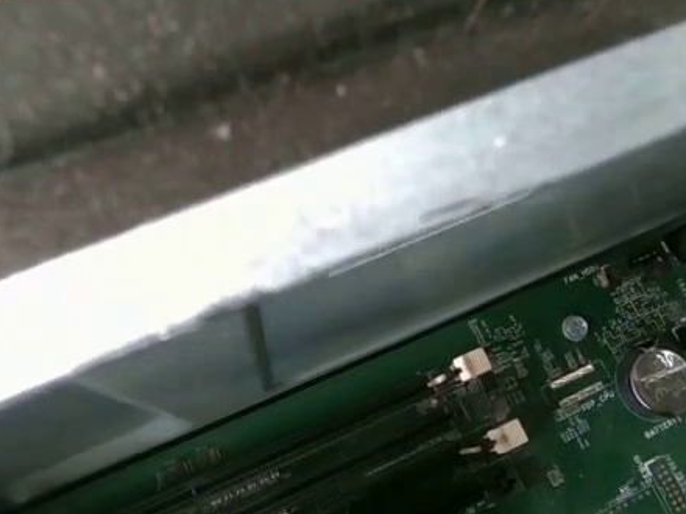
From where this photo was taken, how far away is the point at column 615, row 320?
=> 18.8 cm
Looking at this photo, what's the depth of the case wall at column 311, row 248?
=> 2.9 cm
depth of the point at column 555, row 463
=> 17.2 cm
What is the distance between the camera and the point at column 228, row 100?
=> 3.0 cm
